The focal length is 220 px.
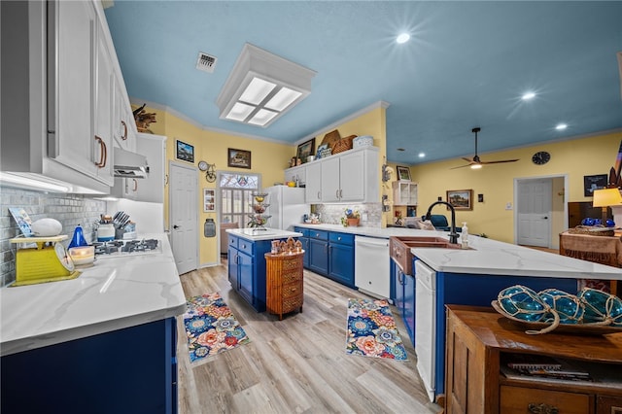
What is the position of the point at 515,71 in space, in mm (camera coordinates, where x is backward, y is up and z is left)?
(-2689, 1649, -2489)

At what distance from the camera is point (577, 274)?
3.99 feet

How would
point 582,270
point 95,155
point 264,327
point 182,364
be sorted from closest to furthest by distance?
point 95,155 → point 582,270 → point 182,364 → point 264,327

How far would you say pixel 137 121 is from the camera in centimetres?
335

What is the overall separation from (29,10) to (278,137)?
482cm

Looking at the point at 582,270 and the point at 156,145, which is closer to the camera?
the point at 582,270

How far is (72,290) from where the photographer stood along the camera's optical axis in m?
0.90

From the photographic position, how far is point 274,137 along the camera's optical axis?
17.5 ft

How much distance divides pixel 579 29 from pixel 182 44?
3819 millimetres

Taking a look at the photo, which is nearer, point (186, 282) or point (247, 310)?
point (247, 310)

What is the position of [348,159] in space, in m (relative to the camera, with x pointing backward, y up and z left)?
(-3.77, 0.80, -0.64)

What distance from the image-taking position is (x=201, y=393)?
1.49 meters

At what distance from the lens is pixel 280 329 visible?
2.23 m

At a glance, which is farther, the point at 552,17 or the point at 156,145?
the point at 156,145

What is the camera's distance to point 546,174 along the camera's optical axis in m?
5.59

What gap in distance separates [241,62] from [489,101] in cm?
372

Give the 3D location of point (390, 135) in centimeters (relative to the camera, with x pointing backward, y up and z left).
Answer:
(-520, 168, -186)

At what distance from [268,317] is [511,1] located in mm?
3607

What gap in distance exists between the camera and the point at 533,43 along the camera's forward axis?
2209 millimetres

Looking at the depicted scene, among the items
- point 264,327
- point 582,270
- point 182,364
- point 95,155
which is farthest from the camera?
point 264,327

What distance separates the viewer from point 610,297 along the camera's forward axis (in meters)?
0.96

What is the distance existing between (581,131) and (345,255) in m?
6.08

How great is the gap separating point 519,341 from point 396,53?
8.77 ft
